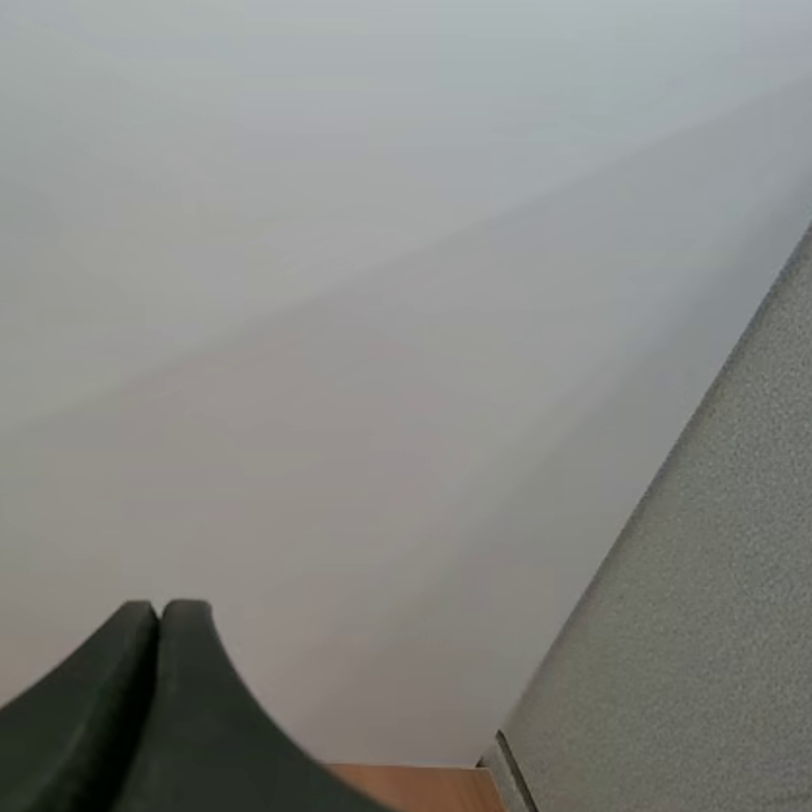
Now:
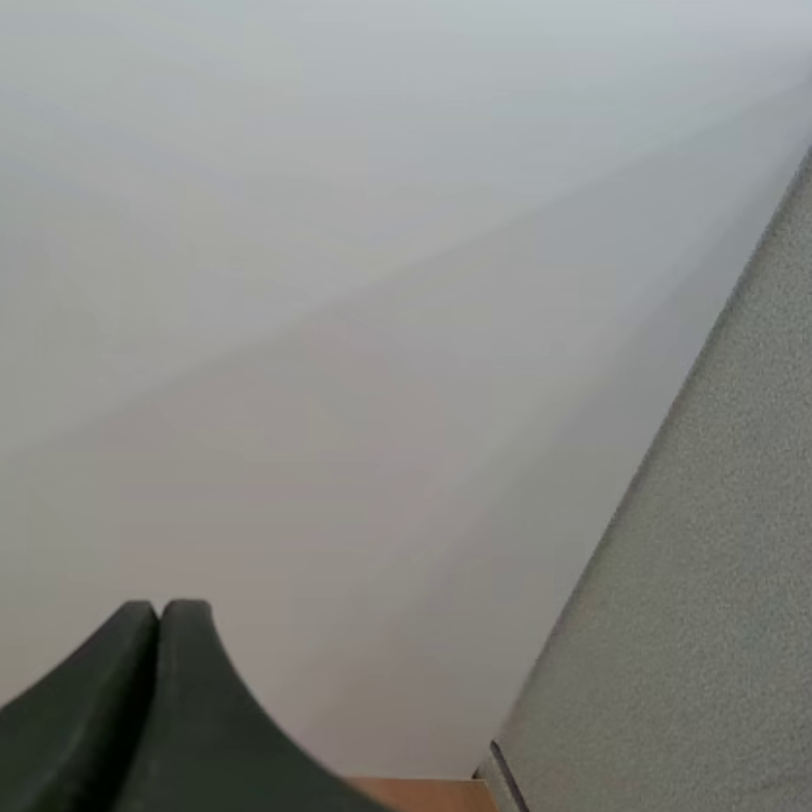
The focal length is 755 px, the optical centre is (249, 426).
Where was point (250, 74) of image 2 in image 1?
[271, 25]
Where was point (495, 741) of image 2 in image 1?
[501, 731]
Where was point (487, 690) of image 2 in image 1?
[496, 681]
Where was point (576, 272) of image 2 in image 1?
[614, 250]
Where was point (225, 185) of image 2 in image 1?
[240, 148]
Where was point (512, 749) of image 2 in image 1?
[519, 740]
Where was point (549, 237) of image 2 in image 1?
[587, 212]
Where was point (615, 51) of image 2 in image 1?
[672, 7]
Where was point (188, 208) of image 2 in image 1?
[200, 173]
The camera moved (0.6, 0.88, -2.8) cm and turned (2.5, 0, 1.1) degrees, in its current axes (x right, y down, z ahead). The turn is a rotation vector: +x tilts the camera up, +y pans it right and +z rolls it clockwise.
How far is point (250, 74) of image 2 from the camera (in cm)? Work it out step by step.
Same point in image 1: (271, 25)
Lens distortion: small
With the camera's turn undone = (271, 25) rotated by (-2.5, 0, -1.1) degrees = (263, 66)
Disparity in x = 263 - 250 = 13 px
Pixels from centre = 263 - 249 = 14 px
Depth = (focal length * move right - pixels from centre * move ahead) / disparity = (755 * 0.6 - 14 * (-2.8)) / 13 = (453 - (-39.2)) / 13 = 492.2 / 13 = 37.9 cm
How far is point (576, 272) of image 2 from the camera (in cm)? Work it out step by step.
Same point in image 1: (614, 250)
Lens distortion: small
With the camera's turn undone = (614, 250) rotated by (-2.5, 0, -1.1) degrees = (607, 278)
Disparity in x = 607 - 576 = 31 px
Pixels from centre = 607 - 249 = 358 px
Depth = (focal length * move right - pixels from centre * move ahead) / disparity = (755 * 0.6 - 358 * (-2.8)) / 31 = (453 - (-1002.4)) / 31 = 1455.4 / 31 = 46.9 cm
